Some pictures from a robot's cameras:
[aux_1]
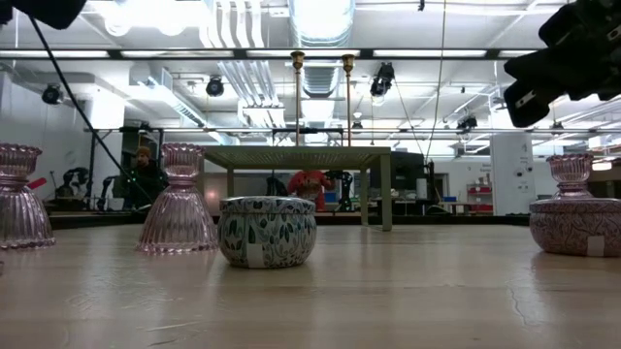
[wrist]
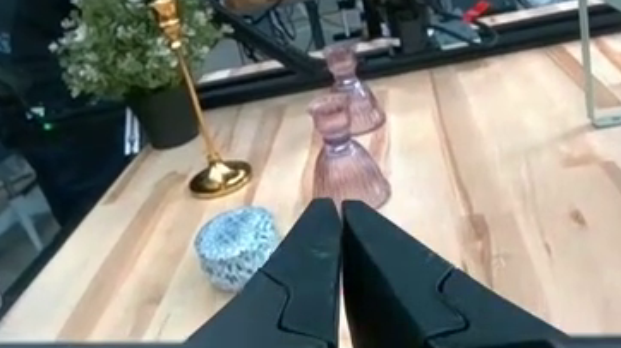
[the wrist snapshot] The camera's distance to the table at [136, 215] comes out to 56 cm.
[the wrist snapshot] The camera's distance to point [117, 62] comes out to 60 cm.
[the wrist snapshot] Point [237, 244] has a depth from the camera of 40 cm.
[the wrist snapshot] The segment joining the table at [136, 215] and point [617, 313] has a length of 42 cm.
